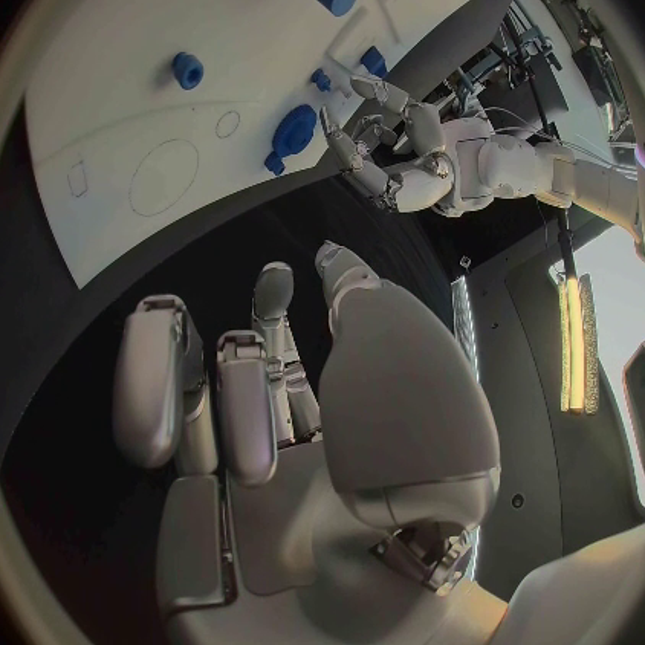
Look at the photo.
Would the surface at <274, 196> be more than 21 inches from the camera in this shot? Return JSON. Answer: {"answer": false}
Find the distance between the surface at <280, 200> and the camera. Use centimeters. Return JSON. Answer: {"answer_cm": 39.7}
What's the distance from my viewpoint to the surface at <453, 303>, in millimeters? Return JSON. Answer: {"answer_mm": 2493}
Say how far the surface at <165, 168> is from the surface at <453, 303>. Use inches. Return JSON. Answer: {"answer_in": 120.6}
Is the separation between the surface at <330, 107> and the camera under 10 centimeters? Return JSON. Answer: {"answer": false}
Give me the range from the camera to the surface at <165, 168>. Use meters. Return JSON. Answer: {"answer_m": 0.115}
